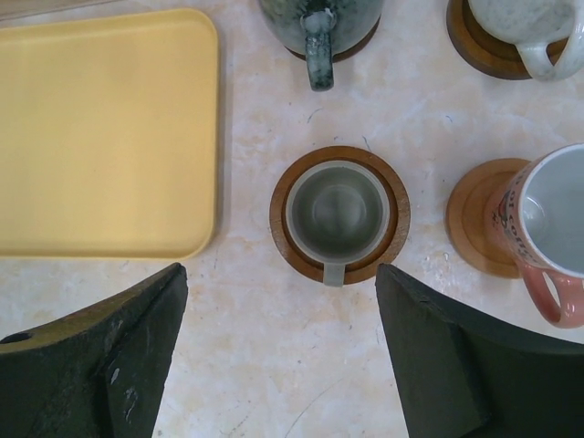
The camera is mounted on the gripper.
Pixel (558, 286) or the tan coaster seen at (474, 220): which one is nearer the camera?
Pixel (558, 286).
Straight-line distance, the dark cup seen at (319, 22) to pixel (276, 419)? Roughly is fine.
Around 29 centimetres.
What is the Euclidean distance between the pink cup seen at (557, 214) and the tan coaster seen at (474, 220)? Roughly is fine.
Around 5 centimetres.
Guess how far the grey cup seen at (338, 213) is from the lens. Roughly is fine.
Around 28 centimetres.
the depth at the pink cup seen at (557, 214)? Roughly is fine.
Around 25 centimetres.
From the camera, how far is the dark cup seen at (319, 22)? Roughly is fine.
Around 22 centimetres.
